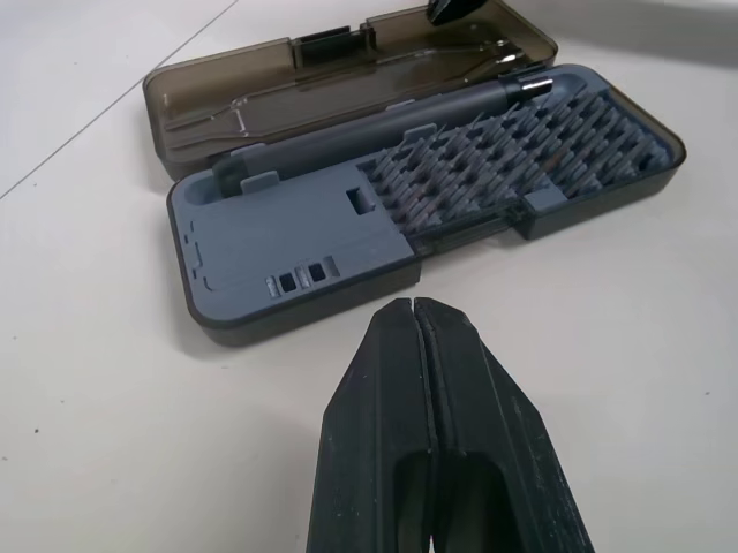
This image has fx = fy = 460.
What's the range from the camera to the point at (x=217, y=96)?
Options: 12.5cm | 22.6cm
22.6cm
Depth difference? the point at (x=233, y=229) vs. the point at (x=197, y=446).
Options: 3.0cm | 10.2cm | 5.5cm | 18.6cm
3.0cm
between the point at (x=578, y=38) and the point at (x=228, y=336) which is further from camera
Options: the point at (x=228, y=336) | the point at (x=578, y=38)
the point at (x=578, y=38)
The point at (x=257, y=274) — depth?
Options: 63.6cm | 31.4cm | 15.5cm | 128.6cm
15.5cm
For this image, determine the depth of the point at (x=314, y=213).
Options: 11.4cm | 17.2cm
17.2cm
How far do you reckon the point at (x=233, y=229) is from the point at (x=257, y=274)?
Options: 7.0cm | 2.4cm | 4.1cm
2.4cm
